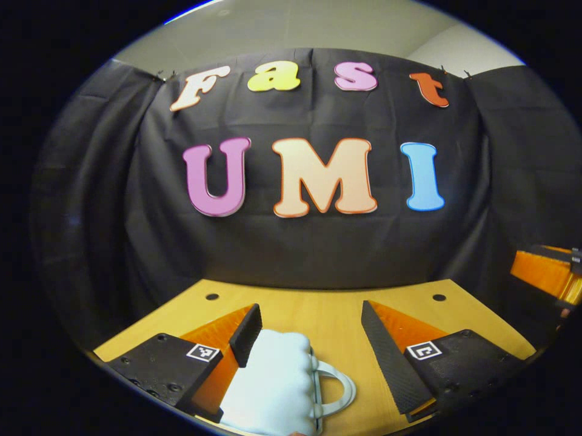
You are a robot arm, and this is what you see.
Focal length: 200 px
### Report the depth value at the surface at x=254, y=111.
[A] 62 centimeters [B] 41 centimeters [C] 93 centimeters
[A] 62 centimeters

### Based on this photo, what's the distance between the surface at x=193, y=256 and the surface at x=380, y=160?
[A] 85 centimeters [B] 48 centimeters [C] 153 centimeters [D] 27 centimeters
[A] 85 centimeters

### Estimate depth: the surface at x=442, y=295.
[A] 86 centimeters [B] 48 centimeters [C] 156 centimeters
[B] 48 centimeters

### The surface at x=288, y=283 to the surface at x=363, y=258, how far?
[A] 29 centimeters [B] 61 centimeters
[A] 29 centimeters

